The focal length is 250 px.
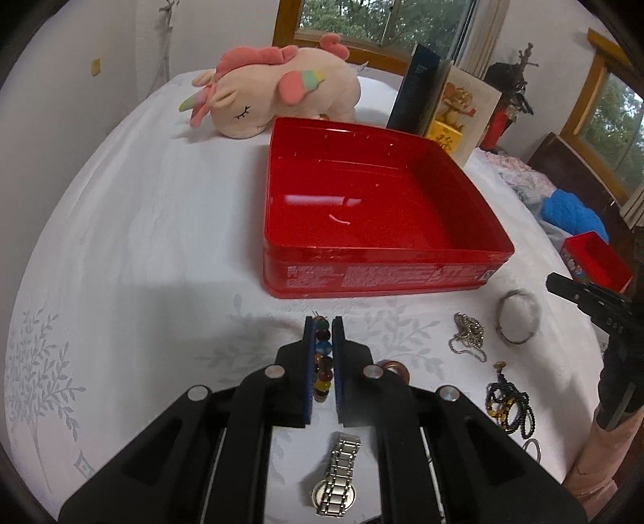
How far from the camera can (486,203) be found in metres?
0.243

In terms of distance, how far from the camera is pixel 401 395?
6.5cm

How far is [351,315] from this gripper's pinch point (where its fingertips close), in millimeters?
83

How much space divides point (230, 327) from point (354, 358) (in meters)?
0.131

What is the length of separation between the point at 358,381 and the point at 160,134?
51.3 cm

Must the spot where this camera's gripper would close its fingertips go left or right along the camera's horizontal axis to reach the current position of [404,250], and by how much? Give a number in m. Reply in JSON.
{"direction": "right", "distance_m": 0.059}

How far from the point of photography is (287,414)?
0.065 m

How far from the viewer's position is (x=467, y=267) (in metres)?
0.204

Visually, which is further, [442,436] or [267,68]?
[267,68]

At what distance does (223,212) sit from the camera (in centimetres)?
25.3

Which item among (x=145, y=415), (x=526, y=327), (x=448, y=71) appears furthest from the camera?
(x=448, y=71)

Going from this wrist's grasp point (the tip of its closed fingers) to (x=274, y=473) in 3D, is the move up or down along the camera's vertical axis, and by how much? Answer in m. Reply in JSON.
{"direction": "down", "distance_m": 0.110}

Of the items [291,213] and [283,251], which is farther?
[291,213]

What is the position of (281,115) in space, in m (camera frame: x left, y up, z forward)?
(0.071, 0.252, 0.359)

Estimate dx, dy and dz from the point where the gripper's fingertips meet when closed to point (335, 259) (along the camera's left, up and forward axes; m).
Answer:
(-0.008, 0.039, 0.039)

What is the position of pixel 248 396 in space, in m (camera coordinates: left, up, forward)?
(0.023, -0.040, 0.066)

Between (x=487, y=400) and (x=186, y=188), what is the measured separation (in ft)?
1.348

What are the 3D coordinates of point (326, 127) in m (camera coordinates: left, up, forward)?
(-0.004, 0.188, 0.300)

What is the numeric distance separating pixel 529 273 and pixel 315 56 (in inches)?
19.55

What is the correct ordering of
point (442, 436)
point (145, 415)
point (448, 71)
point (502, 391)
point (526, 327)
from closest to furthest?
1. point (442, 436)
2. point (145, 415)
3. point (502, 391)
4. point (526, 327)
5. point (448, 71)

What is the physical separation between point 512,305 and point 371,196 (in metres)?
0.238

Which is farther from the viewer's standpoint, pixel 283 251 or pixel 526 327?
pixel 526 327

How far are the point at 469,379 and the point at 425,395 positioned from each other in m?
0.167

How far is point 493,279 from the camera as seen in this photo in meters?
0.266

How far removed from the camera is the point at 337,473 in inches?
4.87

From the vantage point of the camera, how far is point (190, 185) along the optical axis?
0.272m

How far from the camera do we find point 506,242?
214mm
